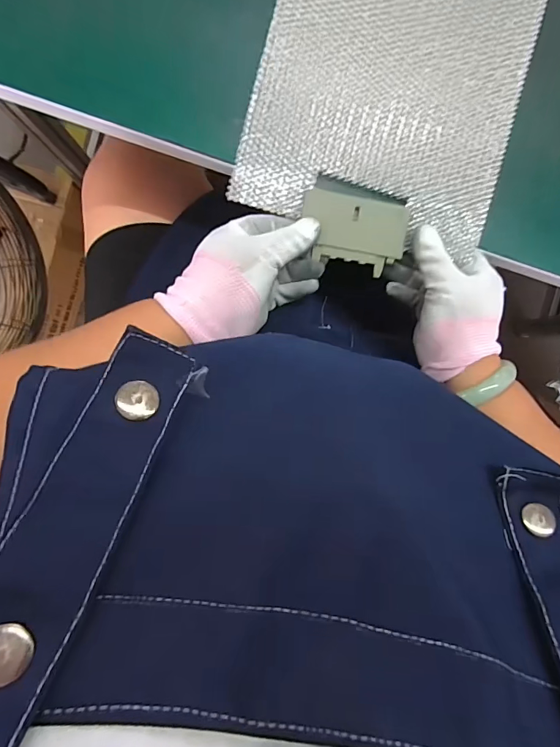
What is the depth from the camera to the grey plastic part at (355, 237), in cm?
33.3
